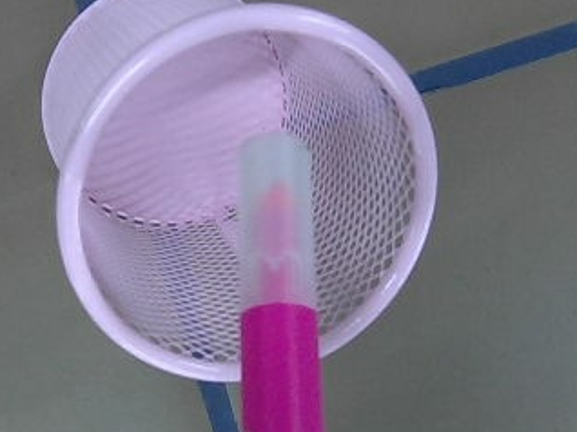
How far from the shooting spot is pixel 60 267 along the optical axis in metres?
0.284

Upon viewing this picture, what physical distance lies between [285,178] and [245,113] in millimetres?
106

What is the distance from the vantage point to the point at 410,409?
0.360 m

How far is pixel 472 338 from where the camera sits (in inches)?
14.07

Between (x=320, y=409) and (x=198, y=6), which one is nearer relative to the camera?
(x=320, y=409)

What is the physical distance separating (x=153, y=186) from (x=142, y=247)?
26mm

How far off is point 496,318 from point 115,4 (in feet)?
0.666

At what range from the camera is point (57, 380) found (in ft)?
0.981

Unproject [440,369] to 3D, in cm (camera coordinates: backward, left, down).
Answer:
(-35.8, -6.4, 6.5)

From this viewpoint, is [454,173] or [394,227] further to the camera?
[454,173]

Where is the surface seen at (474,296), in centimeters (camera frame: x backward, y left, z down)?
(-35.0, -7.6, 3.3)

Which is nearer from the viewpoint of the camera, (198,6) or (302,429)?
(302,429)

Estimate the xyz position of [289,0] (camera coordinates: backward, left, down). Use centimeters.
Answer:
(-27.9, 0.0, -6.9)

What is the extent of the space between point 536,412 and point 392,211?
0.690 ft

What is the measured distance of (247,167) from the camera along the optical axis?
0.183 metres

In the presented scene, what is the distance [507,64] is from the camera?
0.316 metres

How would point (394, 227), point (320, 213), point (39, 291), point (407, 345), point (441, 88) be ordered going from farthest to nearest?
point (407, 345)
point (441, 88)
point (39, 291)
point (320, 213)
point (394, 227)

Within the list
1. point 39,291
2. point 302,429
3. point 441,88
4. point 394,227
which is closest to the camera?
point 302,429

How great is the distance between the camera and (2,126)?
262 millimetres

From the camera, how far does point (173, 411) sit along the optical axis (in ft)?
1.052

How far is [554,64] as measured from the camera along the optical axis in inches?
12.72

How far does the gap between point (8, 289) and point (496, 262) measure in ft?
0.626

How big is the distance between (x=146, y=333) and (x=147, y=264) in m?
0.052
